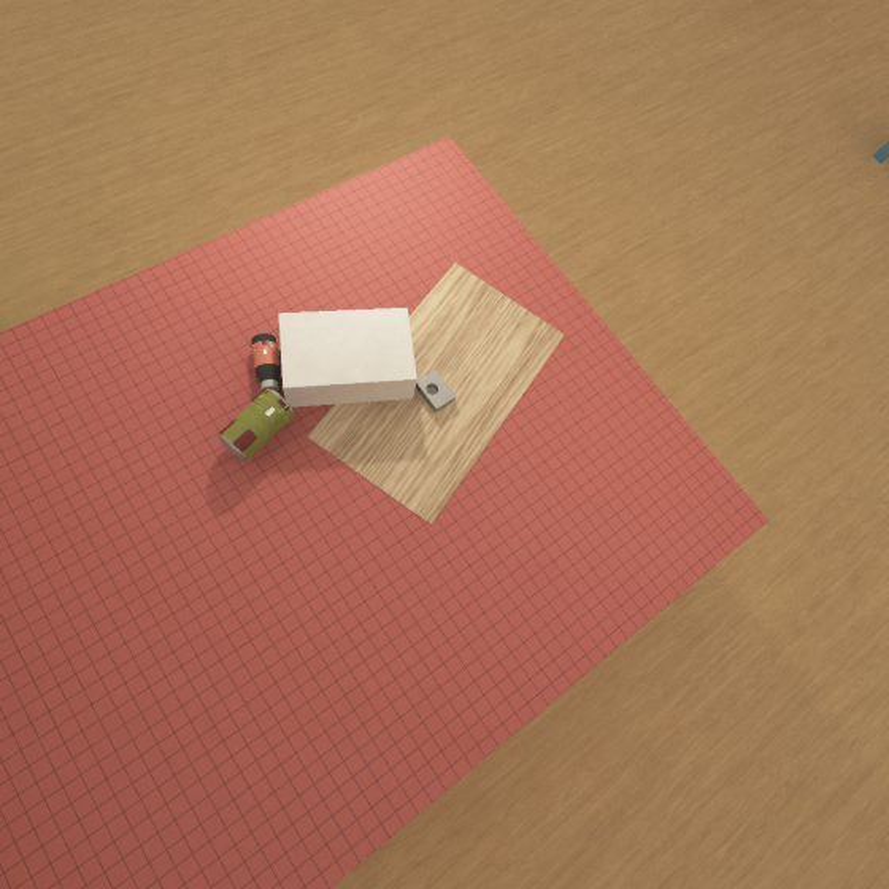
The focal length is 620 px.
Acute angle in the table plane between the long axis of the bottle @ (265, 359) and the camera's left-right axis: 78°
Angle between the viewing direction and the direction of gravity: 22°
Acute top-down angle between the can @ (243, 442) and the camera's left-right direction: 51°
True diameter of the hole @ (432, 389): 24 mm
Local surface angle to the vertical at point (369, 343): 90°
